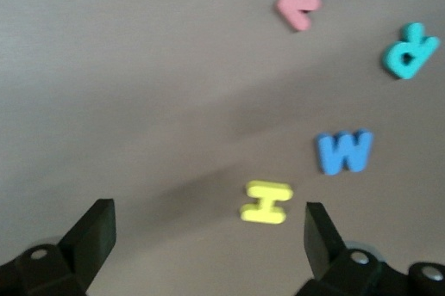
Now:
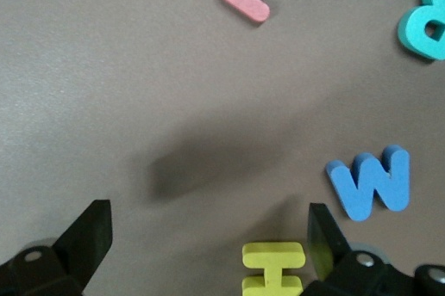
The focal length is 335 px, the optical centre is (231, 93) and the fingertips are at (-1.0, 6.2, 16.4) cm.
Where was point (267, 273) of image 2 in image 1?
[262, 202]
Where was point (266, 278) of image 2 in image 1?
[260, 205]
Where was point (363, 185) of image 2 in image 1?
[338, 151]
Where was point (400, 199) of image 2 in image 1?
[360, 164]
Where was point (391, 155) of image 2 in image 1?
[361, 134]
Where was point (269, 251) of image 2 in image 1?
[266, 187]
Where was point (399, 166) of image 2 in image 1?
[365, 142]
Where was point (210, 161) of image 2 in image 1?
[238, 118]
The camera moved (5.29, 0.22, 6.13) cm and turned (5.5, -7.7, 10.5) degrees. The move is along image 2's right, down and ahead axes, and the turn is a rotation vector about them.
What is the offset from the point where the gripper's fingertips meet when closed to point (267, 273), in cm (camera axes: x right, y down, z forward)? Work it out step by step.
In image 1: (262, 202)
Lens distortion: small
Corrected for the turn = (262, 202) rotated by (-5.5, 7.7, -10.5) degrees = (334, 230)
Parallax in x = 334 - 267 = 67 px
Pixels from centre = 334 - 231 = 103 px
Depth = (focal length * move right - pixels from centre * move ahead) / parallax = (335 * 5.29 - 103 * 6.13) / 67 = (1772.15 - 631.39) / 67 = 1140.76 / 67 = 17.0 cm
Right of the camera = (x - centre x) * depth / focal length = (267 - 231) * 17.0 / 335 = 1.8 cm
Down from the camera = (y - centre y) * depth / focal length = (273 - 93) * 17.0 / 335 = 9.1 cm
Offset = (right, down, depth) - fingertips = (1.8, 9.1, 17.0) - (-1.0, 6.2, 16.4) = (2.8, 2.9, 0.6) cm
Between the fingers? no
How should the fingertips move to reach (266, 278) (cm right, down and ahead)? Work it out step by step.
In image 1: (260, 205)
Lens distortion: small
Corrected for the turn = (260, 205) rotated by (-5.5, 7.7, -10.5) degrees = (332, 233)
Parallax in x = 332 - 266 = 66 px
Pixels from centre = 332 - 231 = 101 px
Depth = (focal length * move right - pixels from centre * move ahead) / parallax = (335 * 5.29 - 101 * 6.13) / 66 = (1772.15 - 619.13) / 66 = 1153.02 / 66 = 17.5 cm
Right of the camera = (x - centre x) * depth / focal length = (266 - 231) * 17.5 / 335 = 1.8 cm
Down from the camera = (y - centre y) * depth / focal length = (278 - 93) * 17.5 / 335 = 9.7 cm
Offset = (right, down, depth) - fingertips = (1.8, 9.7, 17.5) - (-1.0, 6.2, 16.4) = (2.8, 3.5, 1.1) cm
Between the fingers? no
